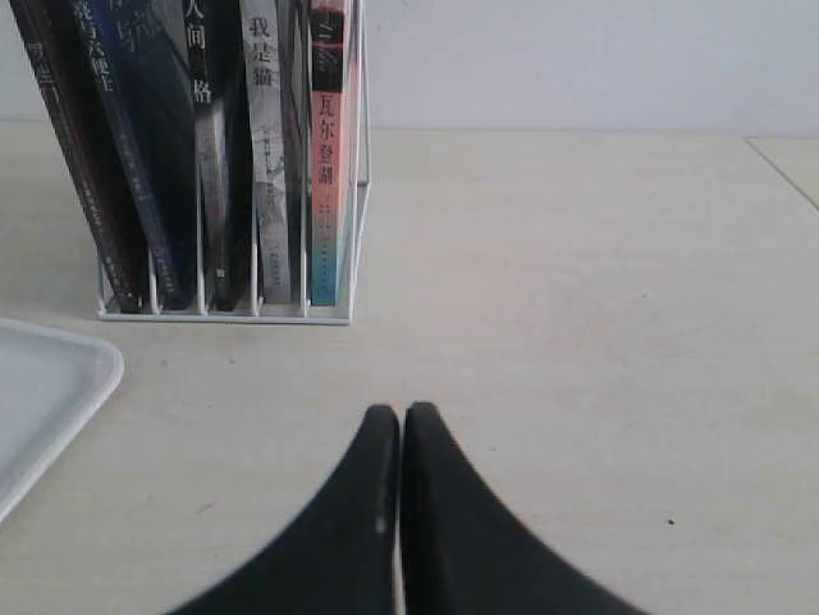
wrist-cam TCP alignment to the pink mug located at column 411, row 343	Pink mug not visible.
